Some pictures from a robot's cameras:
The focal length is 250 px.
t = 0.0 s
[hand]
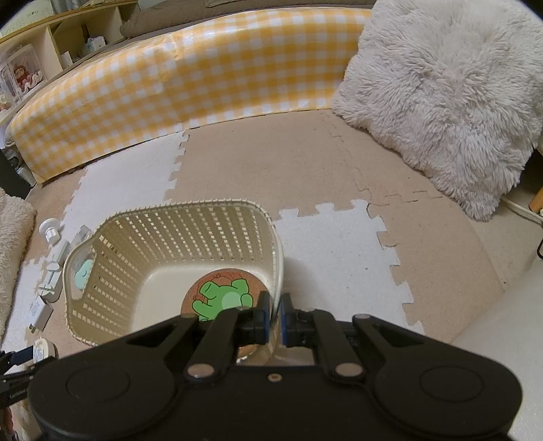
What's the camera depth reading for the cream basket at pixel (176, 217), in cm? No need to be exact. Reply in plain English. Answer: The depth is 23 cm.
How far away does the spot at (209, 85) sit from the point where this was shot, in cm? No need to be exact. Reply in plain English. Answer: About 42 cm.
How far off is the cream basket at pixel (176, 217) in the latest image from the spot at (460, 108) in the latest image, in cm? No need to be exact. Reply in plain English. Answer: About 36 cm, straight-line.
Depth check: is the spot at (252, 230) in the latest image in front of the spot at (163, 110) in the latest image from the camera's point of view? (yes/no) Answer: Yes.
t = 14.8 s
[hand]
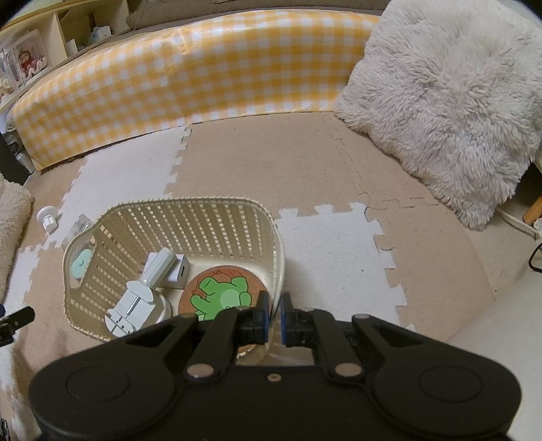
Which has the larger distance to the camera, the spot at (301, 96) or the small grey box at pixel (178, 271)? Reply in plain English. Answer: Probably the spot at (301, 96).
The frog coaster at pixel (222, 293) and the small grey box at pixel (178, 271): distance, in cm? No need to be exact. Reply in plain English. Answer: Just about 5 cm.
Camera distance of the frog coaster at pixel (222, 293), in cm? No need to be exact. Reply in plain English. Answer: Its depth is about 26 cm.
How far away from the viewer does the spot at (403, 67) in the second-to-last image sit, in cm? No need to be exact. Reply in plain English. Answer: 27 cm, roughly.
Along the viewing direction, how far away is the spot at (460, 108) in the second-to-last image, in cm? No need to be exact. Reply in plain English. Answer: The spot at (460, 108) in the second-to-last image sits about 23 cm away.
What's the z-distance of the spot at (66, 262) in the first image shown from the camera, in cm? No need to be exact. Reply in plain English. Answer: The camera is 18 cm from the spot at (66, 262) in the first image shown.
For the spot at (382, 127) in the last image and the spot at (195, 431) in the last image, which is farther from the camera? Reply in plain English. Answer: the spot at (382, 127) in the last image
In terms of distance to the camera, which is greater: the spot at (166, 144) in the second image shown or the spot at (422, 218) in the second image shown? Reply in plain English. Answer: The spot at (166, 144) in the second image shown is the more distant one.
